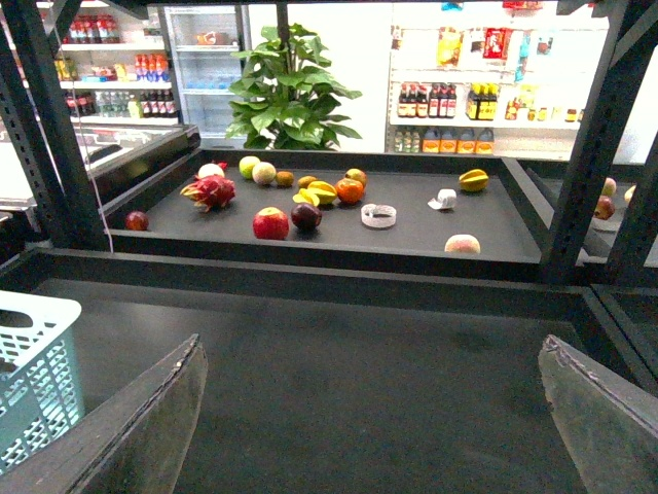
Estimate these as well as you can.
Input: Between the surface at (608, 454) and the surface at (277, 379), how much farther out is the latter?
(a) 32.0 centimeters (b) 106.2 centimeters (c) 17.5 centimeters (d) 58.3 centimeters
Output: d
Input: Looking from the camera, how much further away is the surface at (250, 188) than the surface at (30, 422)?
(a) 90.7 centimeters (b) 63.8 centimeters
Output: a
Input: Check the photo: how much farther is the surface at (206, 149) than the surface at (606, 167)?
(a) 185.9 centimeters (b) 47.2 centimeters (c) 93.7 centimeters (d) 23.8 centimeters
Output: c
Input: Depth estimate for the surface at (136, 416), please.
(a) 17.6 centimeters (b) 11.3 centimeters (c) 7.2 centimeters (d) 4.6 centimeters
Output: c
